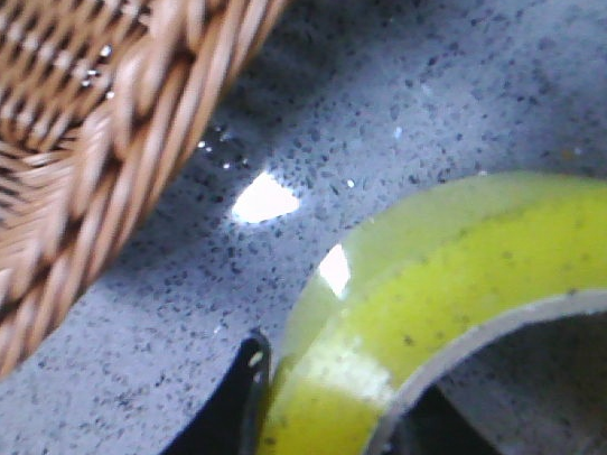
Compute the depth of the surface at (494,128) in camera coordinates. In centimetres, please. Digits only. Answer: 14.6
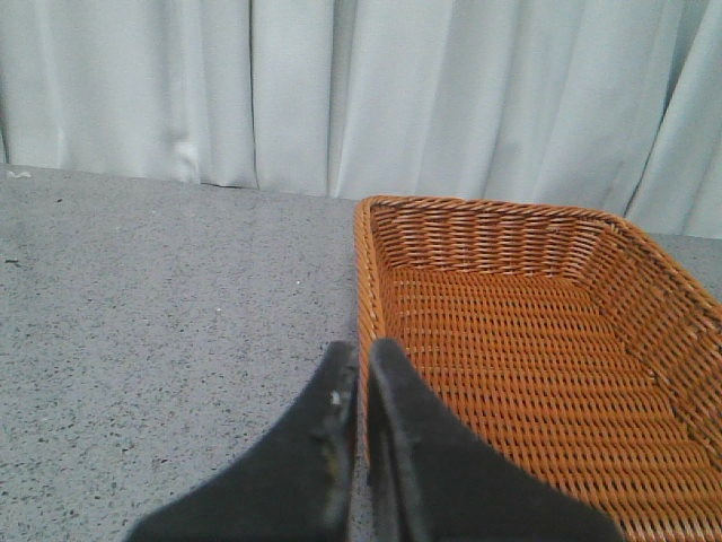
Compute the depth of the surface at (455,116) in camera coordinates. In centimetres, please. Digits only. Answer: 59.2
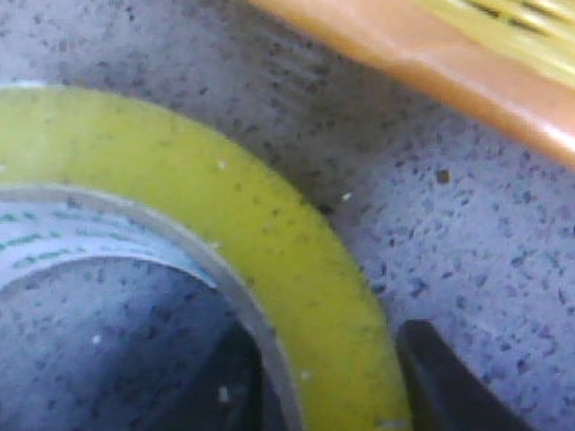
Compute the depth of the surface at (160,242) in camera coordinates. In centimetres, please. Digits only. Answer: 10.8
